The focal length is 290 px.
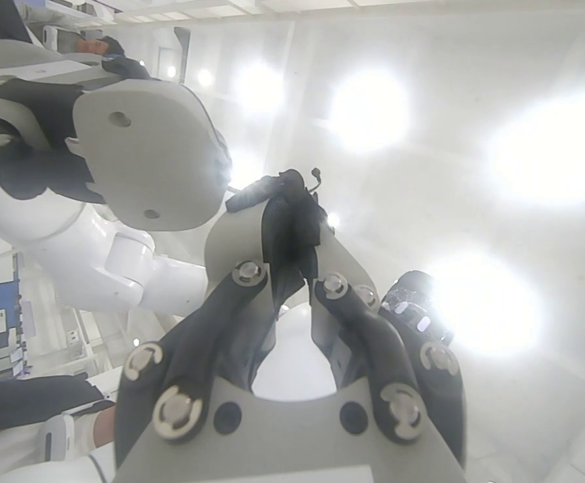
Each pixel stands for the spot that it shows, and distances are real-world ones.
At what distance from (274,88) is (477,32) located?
3.388 meters

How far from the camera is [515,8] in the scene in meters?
3.437

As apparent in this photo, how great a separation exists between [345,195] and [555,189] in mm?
3003

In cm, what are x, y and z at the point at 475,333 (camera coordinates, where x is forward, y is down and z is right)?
(467.1, 137.8, 285.7)

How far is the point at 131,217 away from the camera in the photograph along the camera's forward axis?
0.371 feet

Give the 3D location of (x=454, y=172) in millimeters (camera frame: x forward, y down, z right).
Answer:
(4345, -1106, 2507)

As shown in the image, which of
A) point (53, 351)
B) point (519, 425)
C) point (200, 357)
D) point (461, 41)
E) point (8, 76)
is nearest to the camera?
point (200, 357)

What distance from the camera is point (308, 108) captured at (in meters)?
5.285

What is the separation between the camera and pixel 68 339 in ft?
19.659

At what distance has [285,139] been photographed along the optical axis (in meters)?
5.588

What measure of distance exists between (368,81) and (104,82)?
549.3cm

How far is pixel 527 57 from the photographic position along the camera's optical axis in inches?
138.77

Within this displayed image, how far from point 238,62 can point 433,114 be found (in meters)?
3.915

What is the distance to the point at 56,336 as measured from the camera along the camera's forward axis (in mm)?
5904

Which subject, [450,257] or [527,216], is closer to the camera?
[527,216]

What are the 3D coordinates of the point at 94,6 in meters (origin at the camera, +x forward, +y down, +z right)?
(6.057, -5.323, -4.443)

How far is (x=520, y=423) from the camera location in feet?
15.085

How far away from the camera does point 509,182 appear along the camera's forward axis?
13.192ft

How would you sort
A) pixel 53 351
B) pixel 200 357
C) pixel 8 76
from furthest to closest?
pixel 53 351, pixel 8 76, pixel 200 357

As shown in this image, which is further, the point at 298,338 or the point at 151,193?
the point at 298,338

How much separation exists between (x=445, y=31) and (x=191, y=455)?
5.498 metres

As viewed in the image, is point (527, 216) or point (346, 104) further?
point (346, 104)

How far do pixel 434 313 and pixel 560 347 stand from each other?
5.083m
